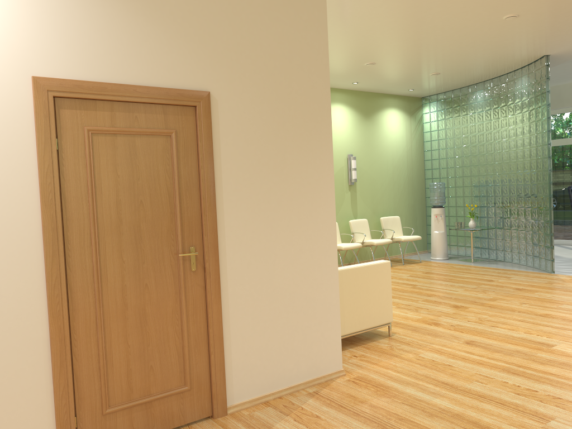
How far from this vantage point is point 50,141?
8.65ft

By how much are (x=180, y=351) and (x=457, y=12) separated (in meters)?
4.67

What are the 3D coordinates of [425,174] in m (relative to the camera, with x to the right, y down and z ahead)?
(3.01, -0.87, 10.70)

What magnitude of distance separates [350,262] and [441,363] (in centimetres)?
546

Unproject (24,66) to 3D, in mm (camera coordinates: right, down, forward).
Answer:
(-1362, -769, 2579)

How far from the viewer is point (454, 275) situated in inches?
311

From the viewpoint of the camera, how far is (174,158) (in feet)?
10.1

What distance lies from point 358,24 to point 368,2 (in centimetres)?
67

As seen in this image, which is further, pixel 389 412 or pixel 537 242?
pixel 537 242

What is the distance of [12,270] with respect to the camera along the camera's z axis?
8.38 feet

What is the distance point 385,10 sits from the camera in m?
5.31

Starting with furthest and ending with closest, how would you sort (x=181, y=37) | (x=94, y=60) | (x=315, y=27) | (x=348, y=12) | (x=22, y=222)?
(x=348, y=12) > (x=315, y=27) > (x=181, y=37) > (x=94, y=60) > (x=22, y=222)

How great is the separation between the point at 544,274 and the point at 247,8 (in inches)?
254

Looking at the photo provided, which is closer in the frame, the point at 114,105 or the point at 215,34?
the point at 114,105

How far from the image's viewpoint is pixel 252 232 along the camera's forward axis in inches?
134

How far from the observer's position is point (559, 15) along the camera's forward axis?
18.9 ft

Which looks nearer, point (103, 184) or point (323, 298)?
point (103, 184)

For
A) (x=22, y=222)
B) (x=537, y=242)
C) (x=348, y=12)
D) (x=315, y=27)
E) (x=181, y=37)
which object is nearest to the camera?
(x=22, y=222)

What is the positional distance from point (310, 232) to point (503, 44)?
493 centimetres

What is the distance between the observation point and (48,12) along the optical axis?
264 centimetres

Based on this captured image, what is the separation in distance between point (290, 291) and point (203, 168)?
1.10 meters

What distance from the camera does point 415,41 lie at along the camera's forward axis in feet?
21.4

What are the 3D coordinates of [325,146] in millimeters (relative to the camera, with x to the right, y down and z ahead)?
(299, -516, 3765)
